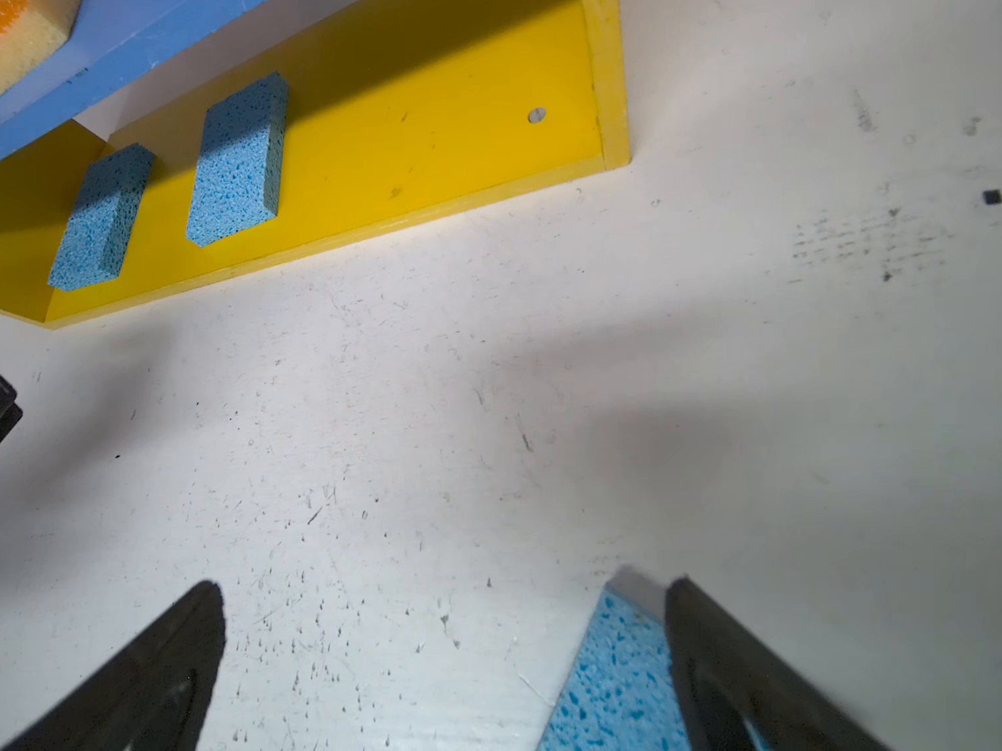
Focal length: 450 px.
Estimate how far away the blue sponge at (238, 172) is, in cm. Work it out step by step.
Physical size ≈ 11.9 cm
Edge pixels: (229, 235), (253, 84)
Size in pixels = √((253 - 229)² + (235 - 84)²) = 153 px
Depth = focal length × physical size / size in pixels = 450 × 11.9 / 153 = 35.0 cm
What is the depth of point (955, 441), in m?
0.147
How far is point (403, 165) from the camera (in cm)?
27.5
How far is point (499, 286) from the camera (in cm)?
23.6
